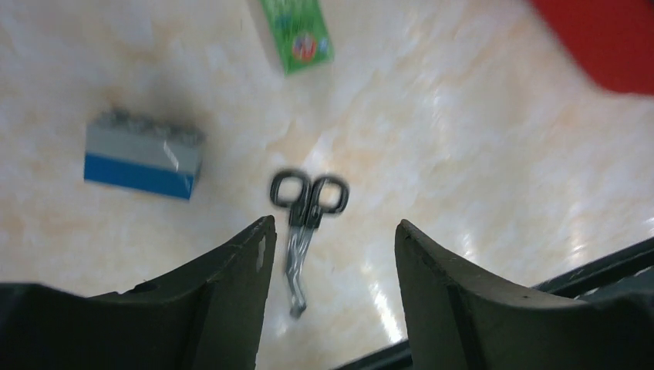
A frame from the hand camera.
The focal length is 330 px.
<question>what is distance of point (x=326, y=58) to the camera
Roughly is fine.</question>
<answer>22 cm.</answer>
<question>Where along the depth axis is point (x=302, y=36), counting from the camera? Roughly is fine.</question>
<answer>21 cm.</answer>
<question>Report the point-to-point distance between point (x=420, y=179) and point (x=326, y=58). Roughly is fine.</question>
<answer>13 cm.</answer>
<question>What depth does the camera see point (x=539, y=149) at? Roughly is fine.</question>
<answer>29 cm.</answer>
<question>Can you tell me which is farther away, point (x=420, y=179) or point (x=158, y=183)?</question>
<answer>Point (x=420, y=179).</answer>
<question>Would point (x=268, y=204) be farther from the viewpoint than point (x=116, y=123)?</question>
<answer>Yes.</answer>
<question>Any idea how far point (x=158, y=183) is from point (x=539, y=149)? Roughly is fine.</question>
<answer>30 cm.</answer>
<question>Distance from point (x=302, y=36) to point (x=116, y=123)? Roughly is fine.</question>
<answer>13 cm.</answer>
